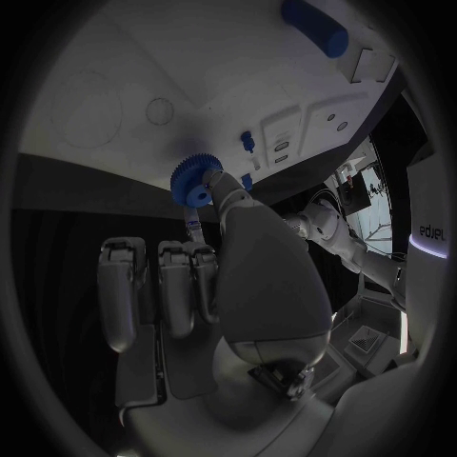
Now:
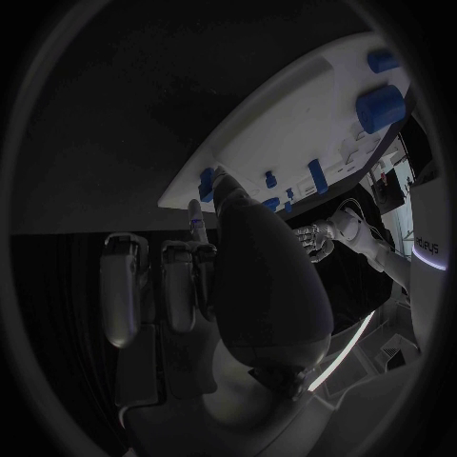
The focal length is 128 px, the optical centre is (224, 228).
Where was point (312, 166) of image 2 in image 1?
[295, 10]
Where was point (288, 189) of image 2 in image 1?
[244, 134]
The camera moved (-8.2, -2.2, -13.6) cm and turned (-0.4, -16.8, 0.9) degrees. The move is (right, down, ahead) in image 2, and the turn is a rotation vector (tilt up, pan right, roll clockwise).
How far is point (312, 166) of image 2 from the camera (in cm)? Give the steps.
In image 1: (295, 10)
Lens distortion: too large to triangulate
Depth: about 14.4 cm
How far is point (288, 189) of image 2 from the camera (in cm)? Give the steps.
In image 1: (244, 134)
Lens distortion: too large to triangulate
Depth: about 25.9 cm
